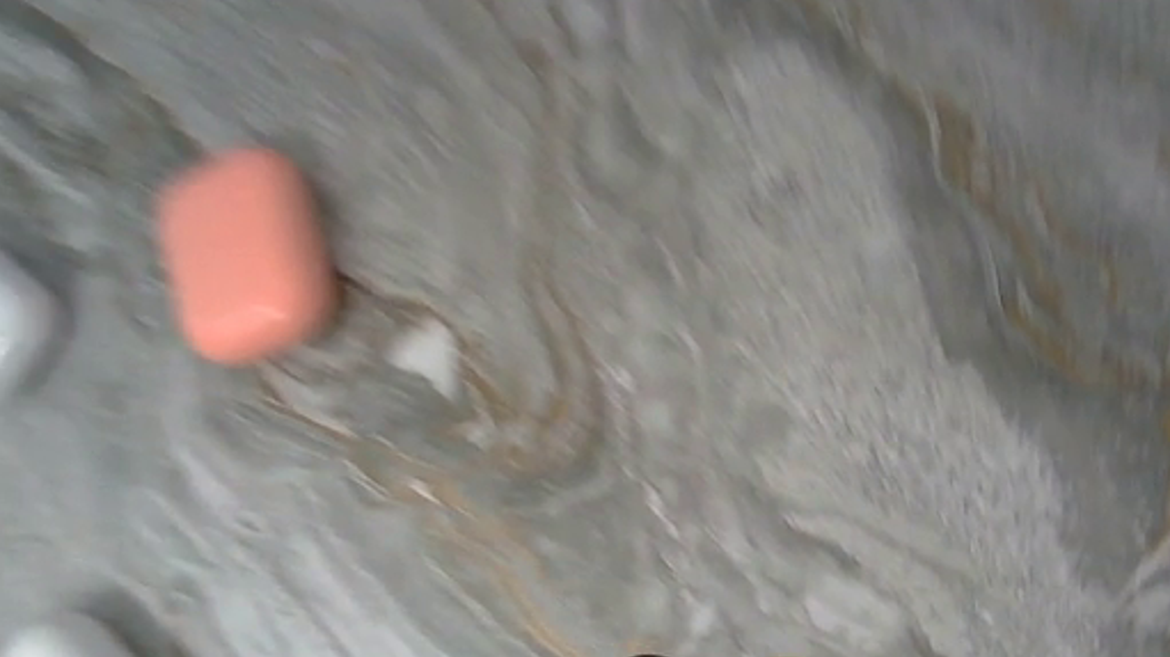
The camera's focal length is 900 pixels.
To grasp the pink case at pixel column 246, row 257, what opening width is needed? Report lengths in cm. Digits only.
4.5
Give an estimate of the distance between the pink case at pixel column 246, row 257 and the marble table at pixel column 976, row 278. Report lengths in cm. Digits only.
19.4
